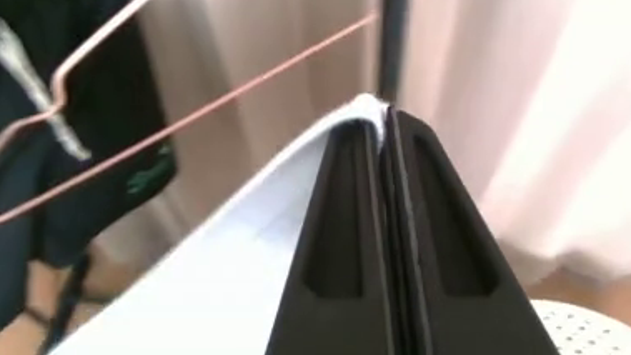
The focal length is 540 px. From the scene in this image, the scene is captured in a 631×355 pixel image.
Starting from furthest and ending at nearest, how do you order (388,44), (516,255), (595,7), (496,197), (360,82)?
(516,255) → (496,197) → (360,82) → (595,7) → (388,44)

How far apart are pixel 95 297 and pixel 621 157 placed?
124.5 centimetres

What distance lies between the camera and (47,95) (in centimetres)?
59.5

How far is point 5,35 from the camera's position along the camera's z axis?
0.530m

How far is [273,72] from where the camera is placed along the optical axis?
2.622 ft

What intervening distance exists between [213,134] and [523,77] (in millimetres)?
503

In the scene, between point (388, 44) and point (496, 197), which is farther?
point (496, 197)

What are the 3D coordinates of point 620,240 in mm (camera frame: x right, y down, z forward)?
(634, 131, 1098)

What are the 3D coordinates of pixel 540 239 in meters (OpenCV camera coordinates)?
(0.483, 0.131, 1.143)

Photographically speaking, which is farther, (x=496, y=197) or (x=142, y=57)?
(x=496, y=197)

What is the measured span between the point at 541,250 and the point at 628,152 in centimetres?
42.2

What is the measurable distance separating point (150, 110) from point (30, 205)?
0.195 m

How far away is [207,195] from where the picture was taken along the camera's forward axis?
113.1 centimetres

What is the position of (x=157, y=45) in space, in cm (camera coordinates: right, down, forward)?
(-22.6, -19.1, 78.1)

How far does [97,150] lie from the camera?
0.719 meters

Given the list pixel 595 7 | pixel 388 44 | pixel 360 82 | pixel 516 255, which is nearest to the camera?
pixel 388 44

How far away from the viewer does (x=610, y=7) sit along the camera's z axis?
0.613 metres

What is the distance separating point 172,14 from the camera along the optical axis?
0.707 meters

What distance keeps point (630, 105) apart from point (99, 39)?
69.7 centimetres

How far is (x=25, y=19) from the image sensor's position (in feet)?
1.767

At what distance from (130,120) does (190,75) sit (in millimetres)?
118

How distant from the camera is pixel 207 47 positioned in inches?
28.46
